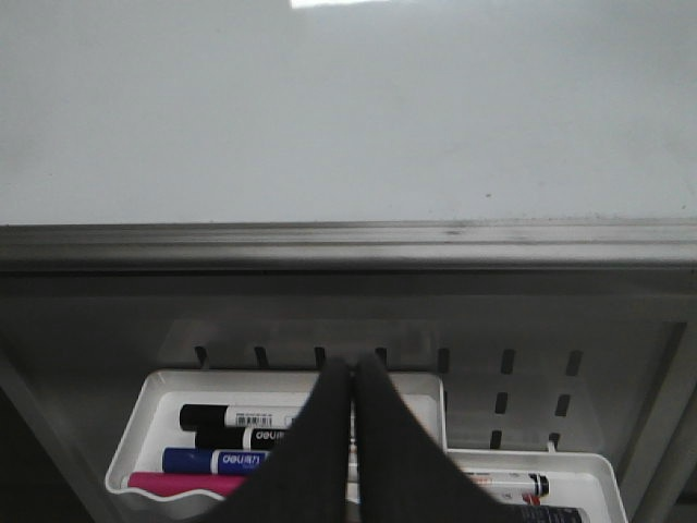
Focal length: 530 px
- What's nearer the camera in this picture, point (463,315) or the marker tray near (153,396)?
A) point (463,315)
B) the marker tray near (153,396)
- A)
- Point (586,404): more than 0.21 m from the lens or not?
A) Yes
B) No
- A)
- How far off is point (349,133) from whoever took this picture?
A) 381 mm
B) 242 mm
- B)
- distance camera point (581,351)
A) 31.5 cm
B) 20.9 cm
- A)
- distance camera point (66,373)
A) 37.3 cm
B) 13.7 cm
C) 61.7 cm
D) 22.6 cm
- A)
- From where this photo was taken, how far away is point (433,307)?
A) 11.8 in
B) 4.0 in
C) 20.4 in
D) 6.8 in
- A)
